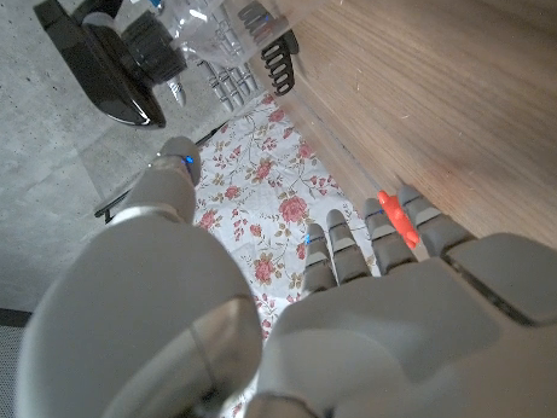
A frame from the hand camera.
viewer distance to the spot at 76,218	122 centimetres
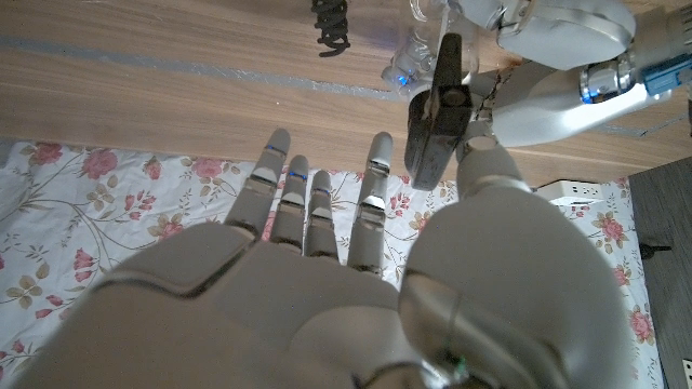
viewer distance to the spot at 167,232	51 centimetres
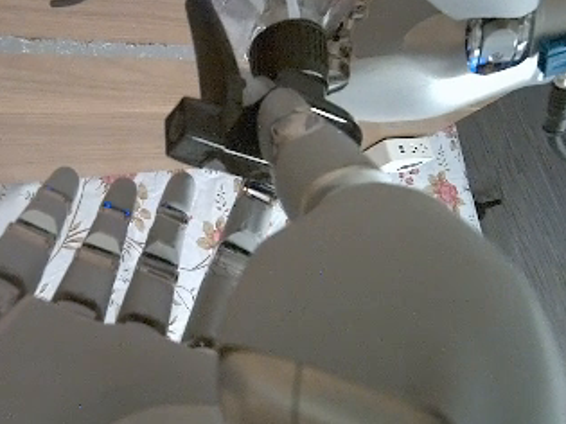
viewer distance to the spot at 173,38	35 centimetres
